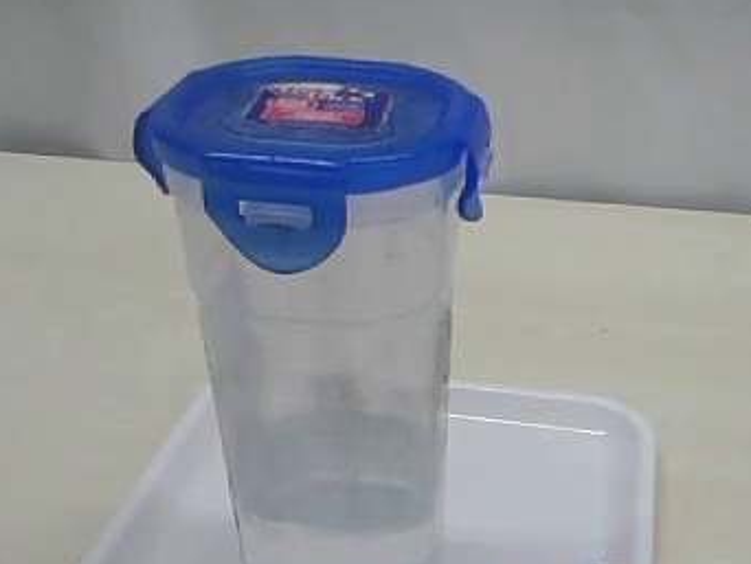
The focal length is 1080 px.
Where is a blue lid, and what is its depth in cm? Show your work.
Location: (308, 132)
Opposite edges: (143, 164), (488, 164)
Size in pixels = 488 − 143 = 345 px
Physical size ≈ 8.8 cm
Depth = focal length × physical size ÷ size in pixels = 1080 × 8.8 ÷ 345 = 27.5 cm
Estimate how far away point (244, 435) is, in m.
0.32
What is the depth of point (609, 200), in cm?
72.8
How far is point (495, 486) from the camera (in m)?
0.46
